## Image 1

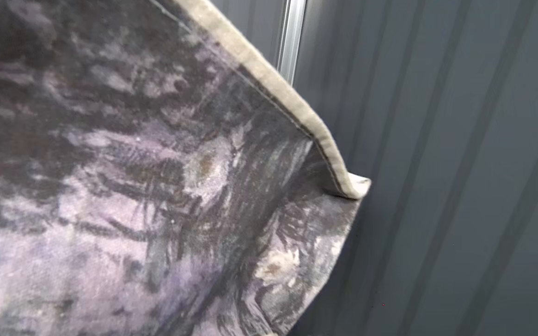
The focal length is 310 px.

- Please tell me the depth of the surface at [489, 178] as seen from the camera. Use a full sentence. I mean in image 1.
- Along the camera's viewing axis, the surface at [489, 178] is 12.4 inches out.
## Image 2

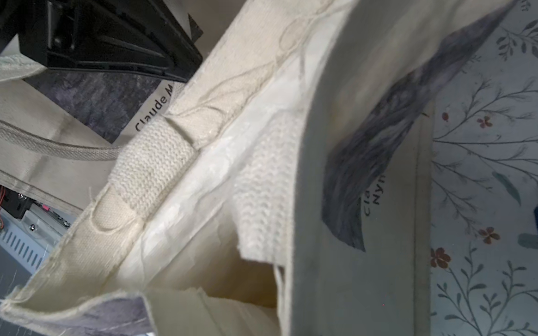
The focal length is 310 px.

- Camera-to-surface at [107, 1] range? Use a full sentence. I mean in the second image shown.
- Measured from the camera, the surface at [107, 1] is 5.0 inches away.
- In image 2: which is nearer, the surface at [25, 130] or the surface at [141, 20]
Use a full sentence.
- Depth-wise, of the surface at [25, 130] and the surface at [141, 20], the nearer is the surface at [141, 20].
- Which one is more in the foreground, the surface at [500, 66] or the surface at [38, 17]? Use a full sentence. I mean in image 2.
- The surface at [500, 66] and the surface at [38, 17] differ in depth, and the closer of them is the surface at [38, 17].
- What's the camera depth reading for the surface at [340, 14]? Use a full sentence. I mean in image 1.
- The surface at [340, 14] is at a depth of 21.2 inches.
